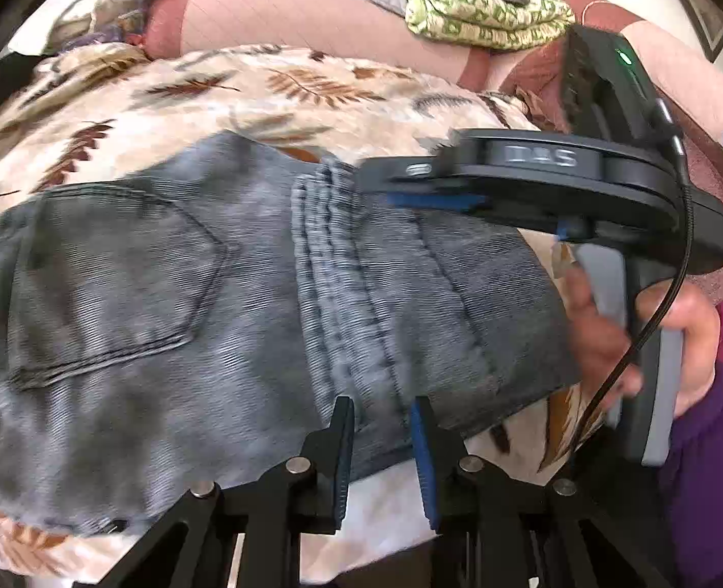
depth check: the point at <184, 340> vs the point at <484, 488>, which is farther
[a] the point at <184, 340>
[b] the point at <484, 488>
=> [a] the point at <184, 340>
Let me know the depth of the point at <287, 64>.
[a] 234 millimeters
[b] 396 millimeters
[c] 669 millimeters
[d] 1130 millimeters
=> [b] 396 millimeters
How far into the scene is the point at <196, 266>, counting from the camera?
[a] 71 millimeters
[b] 152 millimeters
=> [b] 152 millimeters
How far away does the point at <167, 221> sit from the point where this was shot?
[a] 155 millimeters
[b] 251 millimeters
=> [a] 155 millimeters
I'd like to know the distance between the point at <254, 308> and the point at <167, 221>.
[a] 8 millimeters
[b] 17 millimeters
[c] 78 millimeters
[d] 36 millimeters
=> [c] 78 millimeters
Could you estimate how far the point at <254, 308> is from the camera?
[a] 700 millimeters
[b] 154 millimeters
[c] 72 millimeters
[d] 328 millimeters
=> [b] 154 millimeters
Estimate the real-world distance between the point at <548, 292> and the point at <196, 266>.
[a] 162 millimeters
[b] 228 millimeters
=> [b] 228 millimeters
In this photo, does the point at <548, 292> lie less than 500 millimeters from the point the shot was taken from?
[a] No
[b] Yes
=> [b] Yes
